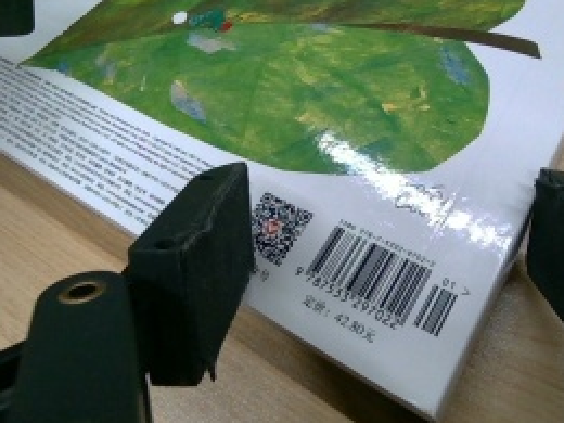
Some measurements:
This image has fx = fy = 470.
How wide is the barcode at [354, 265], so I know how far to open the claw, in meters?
Best guess: 0.010 m.
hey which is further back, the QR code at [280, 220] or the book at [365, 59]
The book is further away.
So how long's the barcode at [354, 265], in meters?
0.021 m, roughly.
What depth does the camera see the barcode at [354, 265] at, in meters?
The depth is 0.091 m.
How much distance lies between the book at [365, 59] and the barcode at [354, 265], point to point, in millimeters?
roughly 57 mm
